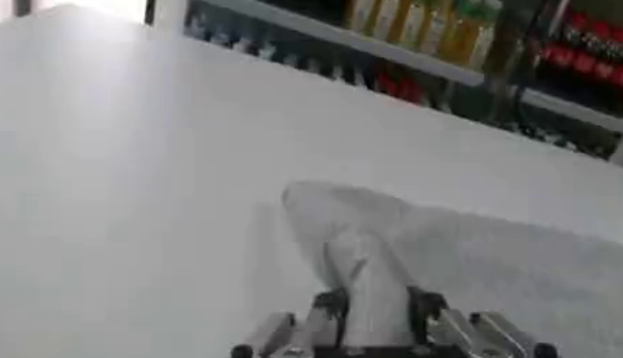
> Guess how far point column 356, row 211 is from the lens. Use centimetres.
28.8 centimetres
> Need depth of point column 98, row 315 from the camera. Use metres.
0.188 metres
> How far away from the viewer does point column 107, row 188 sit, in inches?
10.3 inches
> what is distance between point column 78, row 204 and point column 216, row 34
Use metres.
1.265 metres
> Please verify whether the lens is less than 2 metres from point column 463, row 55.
yes
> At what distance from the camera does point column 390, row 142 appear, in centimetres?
44.3 centimetres
